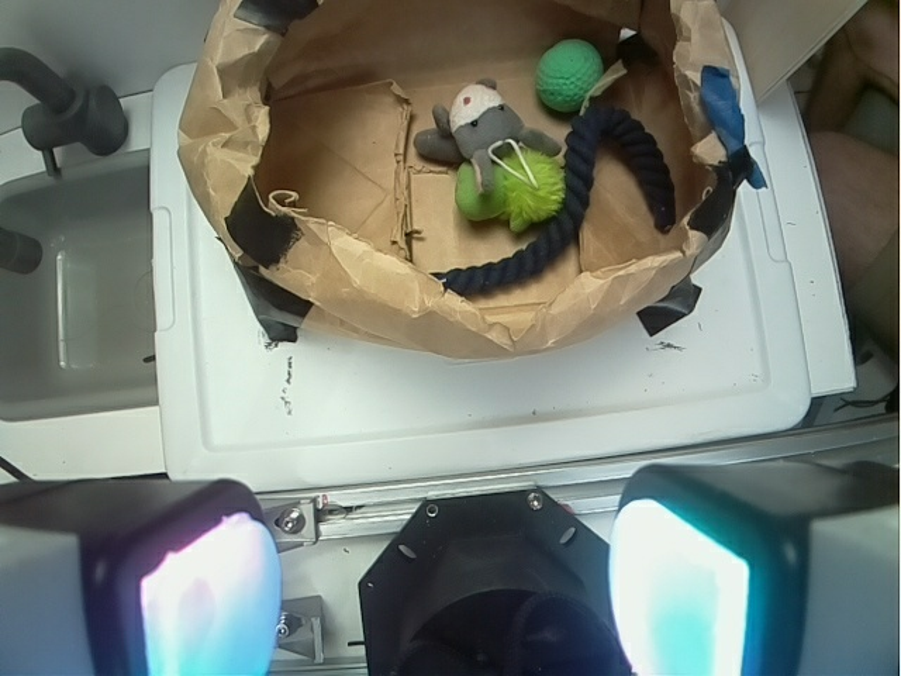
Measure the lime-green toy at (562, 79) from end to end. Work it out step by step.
Physical size: about 4.1 cm
Opposite edges: (545, 105), (587, 43)
Apparent size = sqrt((587 - 545)^2 + (105 - 43)^2) = 75 px
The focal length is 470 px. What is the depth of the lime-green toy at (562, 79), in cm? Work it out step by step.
Depth = focal length * physical size / apparent size = 470 * 4.1 / 75 = 25.7 cm
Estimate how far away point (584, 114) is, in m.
0.264
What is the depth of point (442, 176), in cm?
29.1
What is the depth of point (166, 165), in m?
0.300
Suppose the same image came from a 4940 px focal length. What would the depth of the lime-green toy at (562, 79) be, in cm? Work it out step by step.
Depth = focal length * physical size / apparent size = 4940 * 4.1 / 75 = 270.1 cm
